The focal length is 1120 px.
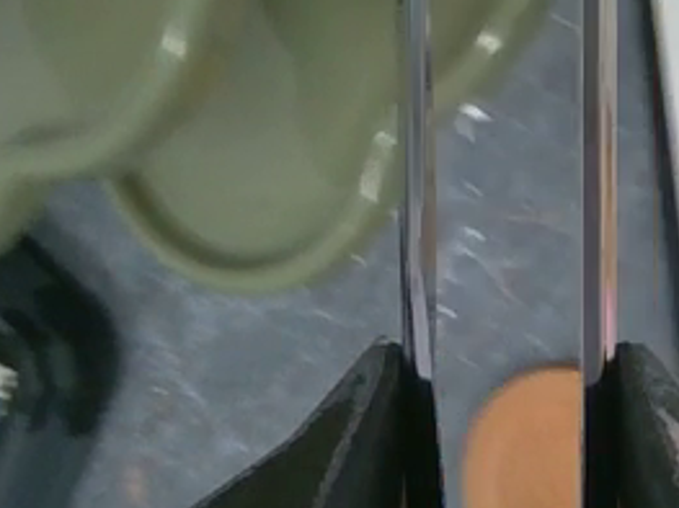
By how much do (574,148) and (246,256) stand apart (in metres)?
0.146

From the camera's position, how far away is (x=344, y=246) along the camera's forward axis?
16.40 inches

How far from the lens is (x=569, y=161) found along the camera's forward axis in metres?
0.365

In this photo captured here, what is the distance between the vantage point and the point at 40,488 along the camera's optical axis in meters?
0.520

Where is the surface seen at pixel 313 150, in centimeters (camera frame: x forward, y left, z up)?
(42.6, 0.8, 3.9)

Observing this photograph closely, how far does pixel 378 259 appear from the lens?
42.0 cm

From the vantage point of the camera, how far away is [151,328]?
0.502 meters

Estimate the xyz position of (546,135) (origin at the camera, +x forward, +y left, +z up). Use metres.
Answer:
(0.370, -0.070, 0.040)

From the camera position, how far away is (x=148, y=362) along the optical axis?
1.659ft

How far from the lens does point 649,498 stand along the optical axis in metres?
0.092

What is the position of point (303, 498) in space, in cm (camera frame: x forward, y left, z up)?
(9.4, 0.3, -2.0)

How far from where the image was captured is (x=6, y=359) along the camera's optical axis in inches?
18.91

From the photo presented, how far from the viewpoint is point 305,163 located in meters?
0.429

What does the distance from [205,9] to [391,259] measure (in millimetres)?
164

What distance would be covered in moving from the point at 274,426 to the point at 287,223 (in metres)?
0.086
